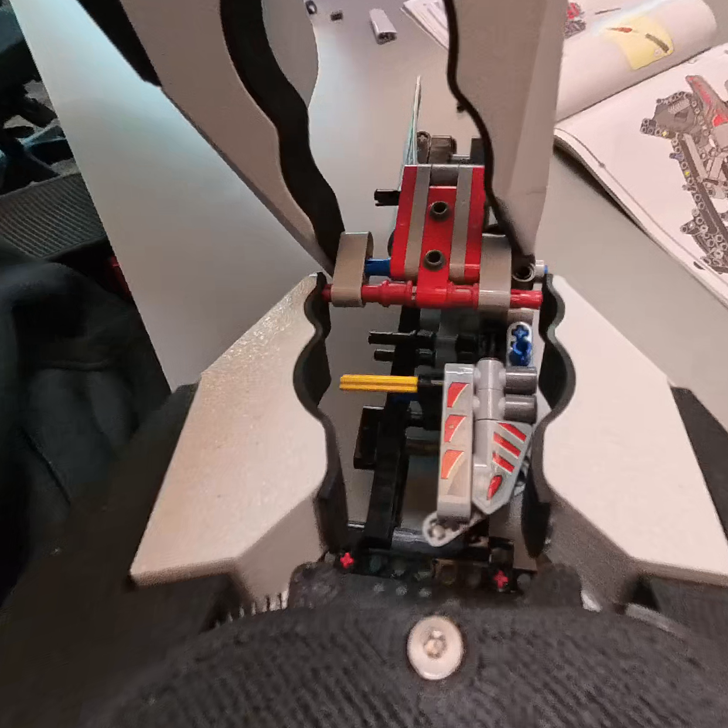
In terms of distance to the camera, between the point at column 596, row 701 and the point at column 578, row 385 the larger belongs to the point at column 578, row 385.
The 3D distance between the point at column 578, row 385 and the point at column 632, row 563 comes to 3.5 cm.
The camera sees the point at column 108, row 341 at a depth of 29.6 cm.
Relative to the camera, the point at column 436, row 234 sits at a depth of 12.2 cm.
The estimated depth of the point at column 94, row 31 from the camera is 45.7 cm.
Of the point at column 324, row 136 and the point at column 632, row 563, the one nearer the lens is the point at column 632, row 563.
